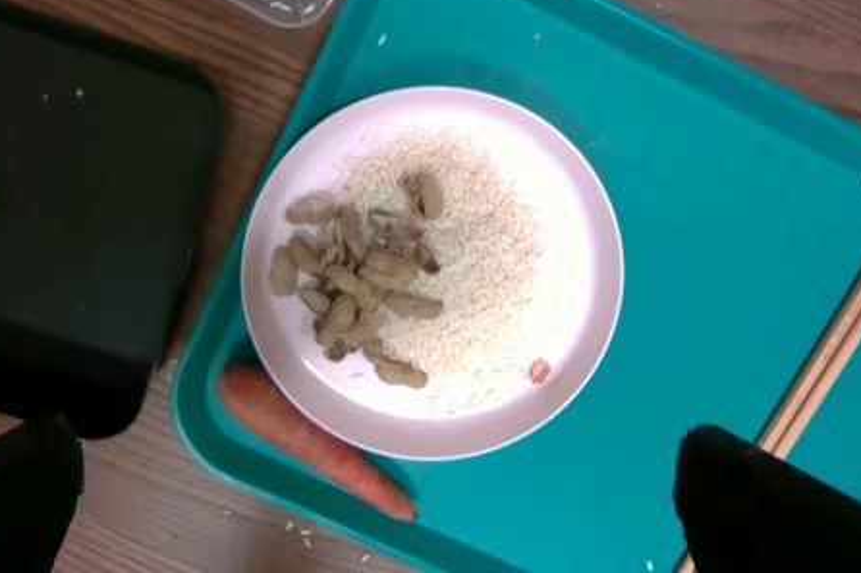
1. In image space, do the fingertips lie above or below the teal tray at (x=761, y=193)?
below
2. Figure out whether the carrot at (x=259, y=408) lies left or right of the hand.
left
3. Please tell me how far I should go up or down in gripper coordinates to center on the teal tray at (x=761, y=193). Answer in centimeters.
down by 5.3 centimeters
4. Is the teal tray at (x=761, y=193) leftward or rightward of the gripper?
right
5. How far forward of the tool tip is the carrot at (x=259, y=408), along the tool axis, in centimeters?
17.0 centimeters
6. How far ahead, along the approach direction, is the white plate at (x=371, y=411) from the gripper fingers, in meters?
0.183 meters
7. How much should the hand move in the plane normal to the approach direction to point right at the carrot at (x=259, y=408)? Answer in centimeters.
left by 5.9 centimeters / down by 14.6 centimeters
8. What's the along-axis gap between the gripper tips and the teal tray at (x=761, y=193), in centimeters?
22.4 centimeters
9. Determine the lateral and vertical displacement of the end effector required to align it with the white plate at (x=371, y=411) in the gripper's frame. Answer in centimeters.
left by 0.4 centimeters / down by 16.1 centimeters
